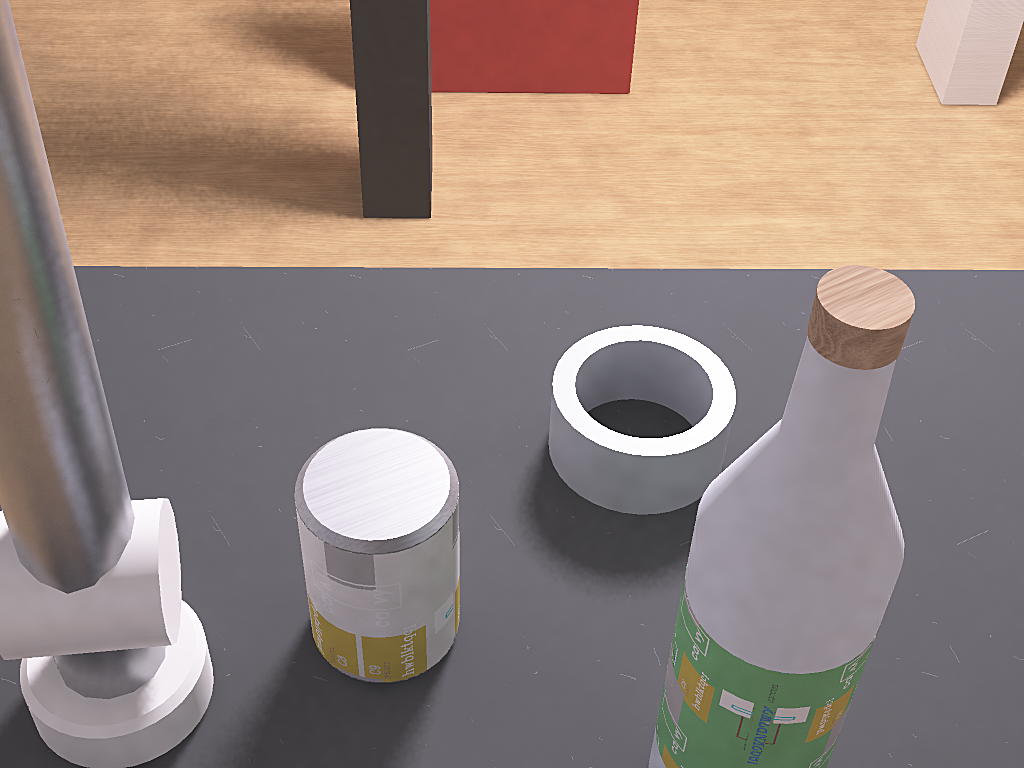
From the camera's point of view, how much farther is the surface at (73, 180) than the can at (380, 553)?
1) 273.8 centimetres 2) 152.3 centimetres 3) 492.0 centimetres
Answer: 2)
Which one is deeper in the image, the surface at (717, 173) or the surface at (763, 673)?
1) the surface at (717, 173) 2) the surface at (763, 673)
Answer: 1)
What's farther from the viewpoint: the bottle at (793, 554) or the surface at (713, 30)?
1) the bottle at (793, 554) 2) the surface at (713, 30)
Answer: 2)
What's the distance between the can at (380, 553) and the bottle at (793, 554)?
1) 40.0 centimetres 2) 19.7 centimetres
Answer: 2)
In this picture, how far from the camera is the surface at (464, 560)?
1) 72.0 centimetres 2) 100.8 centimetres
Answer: 1)
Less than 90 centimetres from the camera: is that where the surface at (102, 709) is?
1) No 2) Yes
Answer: 2)
